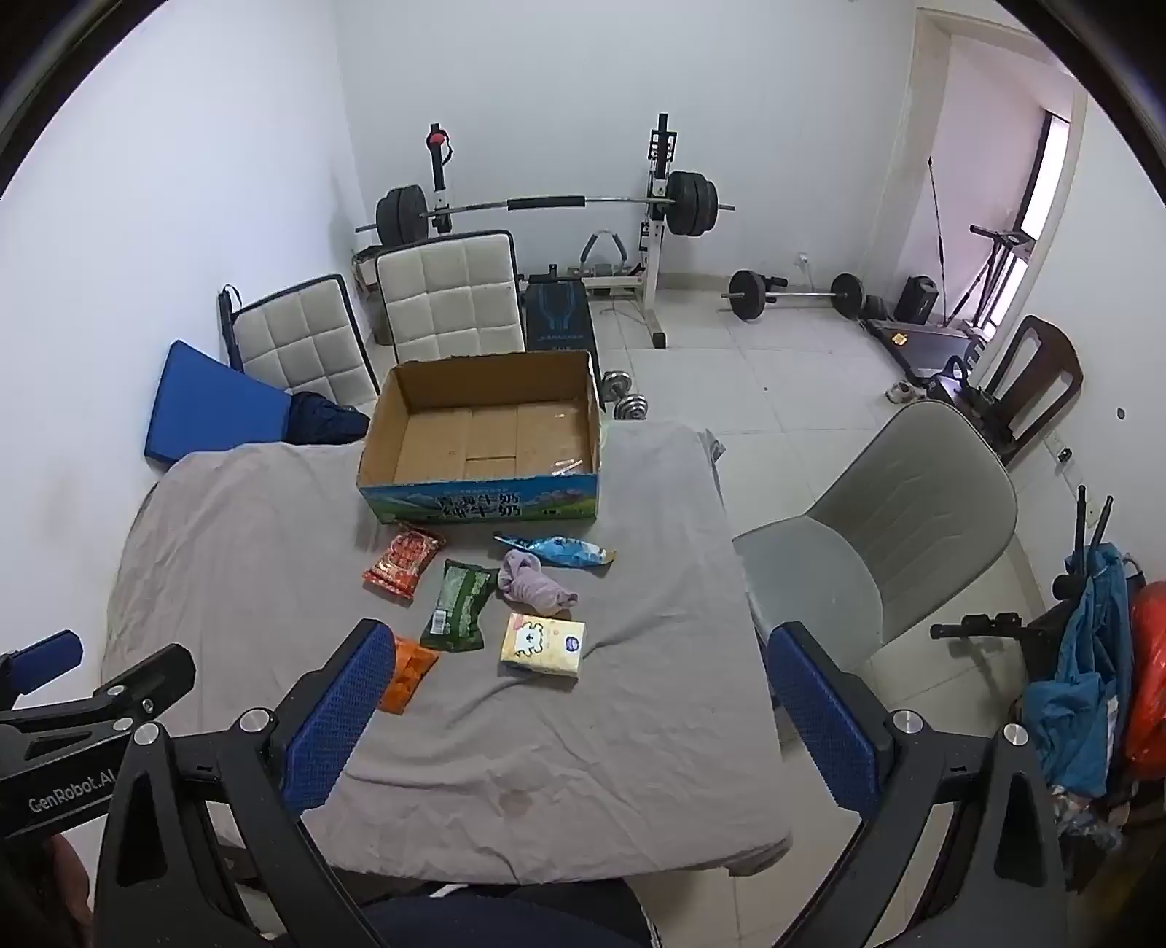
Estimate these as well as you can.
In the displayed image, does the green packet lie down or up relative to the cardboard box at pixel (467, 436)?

down

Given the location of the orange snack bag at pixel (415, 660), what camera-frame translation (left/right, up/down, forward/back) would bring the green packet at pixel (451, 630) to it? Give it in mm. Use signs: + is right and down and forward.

-46, 37, -23

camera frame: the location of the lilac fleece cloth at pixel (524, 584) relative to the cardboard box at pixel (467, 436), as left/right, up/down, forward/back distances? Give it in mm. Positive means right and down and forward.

122, 217, -181

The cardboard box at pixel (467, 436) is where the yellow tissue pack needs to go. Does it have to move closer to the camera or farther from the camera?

farther

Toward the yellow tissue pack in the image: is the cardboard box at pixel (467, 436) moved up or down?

down

